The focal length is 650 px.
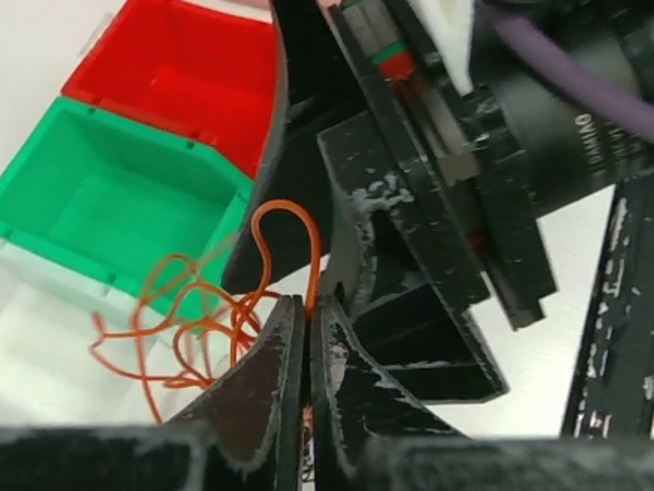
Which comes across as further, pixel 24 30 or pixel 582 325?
pixel 24 30

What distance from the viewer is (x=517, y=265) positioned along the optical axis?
16.4cm

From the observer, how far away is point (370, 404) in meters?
0.084

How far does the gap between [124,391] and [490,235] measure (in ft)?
1.274

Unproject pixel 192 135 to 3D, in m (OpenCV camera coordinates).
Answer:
(-0.100, -0.081, 0.473)

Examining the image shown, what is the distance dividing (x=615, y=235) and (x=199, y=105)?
14.42 inches

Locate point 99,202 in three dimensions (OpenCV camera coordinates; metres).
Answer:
(-0.193, -0.036, 0.543)

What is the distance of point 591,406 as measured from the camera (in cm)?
45.3

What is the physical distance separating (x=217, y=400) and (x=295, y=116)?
117 millimetres

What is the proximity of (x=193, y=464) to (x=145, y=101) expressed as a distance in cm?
58.9

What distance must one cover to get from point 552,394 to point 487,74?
360 mm

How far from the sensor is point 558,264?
49.8 cm

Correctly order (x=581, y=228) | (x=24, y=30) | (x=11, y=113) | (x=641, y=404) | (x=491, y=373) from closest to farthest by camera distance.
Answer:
(x=491, y=373) < (x=641, y=404) < (x=581, y=228) < (x=11, y=113) < (x=24, y=30)

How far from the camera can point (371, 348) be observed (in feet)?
0.598

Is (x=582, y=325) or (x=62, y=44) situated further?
(x=62, y=44)

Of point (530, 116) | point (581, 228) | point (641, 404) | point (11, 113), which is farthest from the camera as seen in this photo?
point (11, 113)

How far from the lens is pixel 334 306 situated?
5.23 inches

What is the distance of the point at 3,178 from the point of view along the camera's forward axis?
469 millimetres

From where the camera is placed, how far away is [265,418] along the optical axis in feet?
0.261

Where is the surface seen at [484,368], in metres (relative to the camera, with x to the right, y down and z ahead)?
(0.043, 0.034, 0.180)

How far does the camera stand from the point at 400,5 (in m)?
0.143

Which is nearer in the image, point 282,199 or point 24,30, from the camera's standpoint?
point 282,199

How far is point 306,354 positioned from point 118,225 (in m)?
0.457
